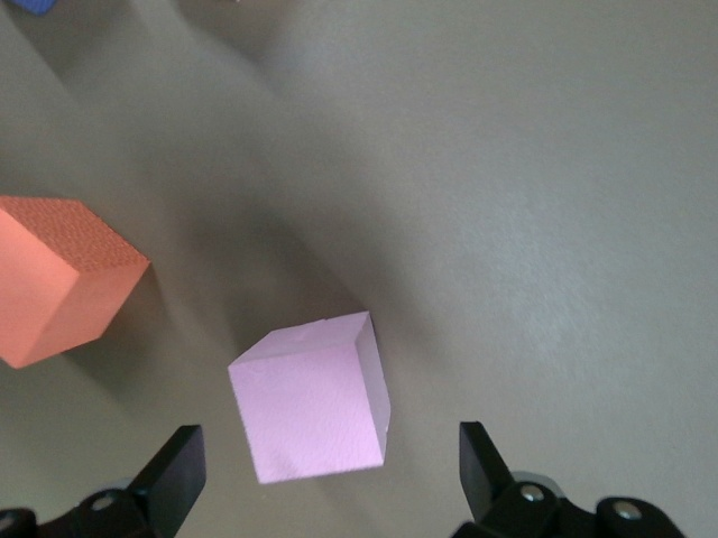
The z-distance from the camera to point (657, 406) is 0.235 m.
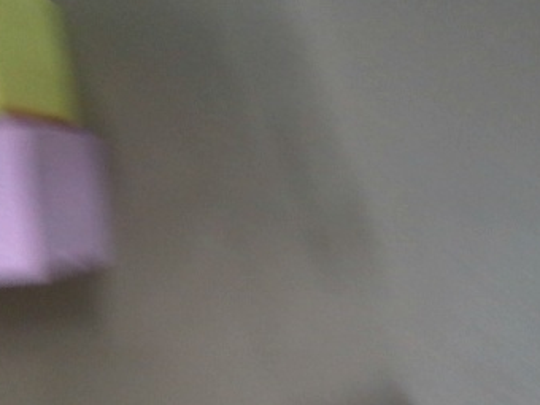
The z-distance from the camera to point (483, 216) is 0.272 m.
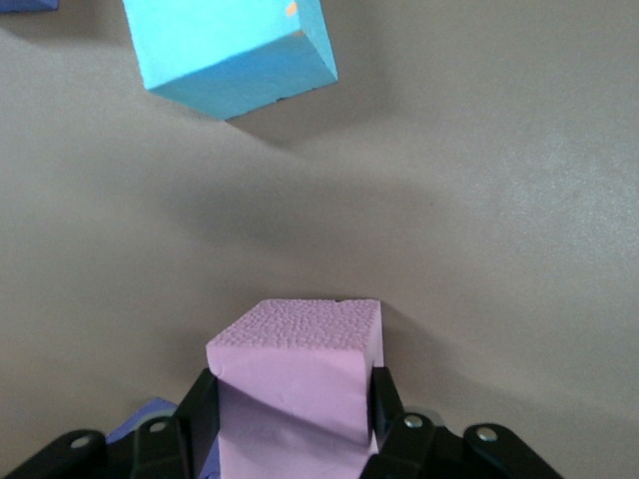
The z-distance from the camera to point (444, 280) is 0.177 m.
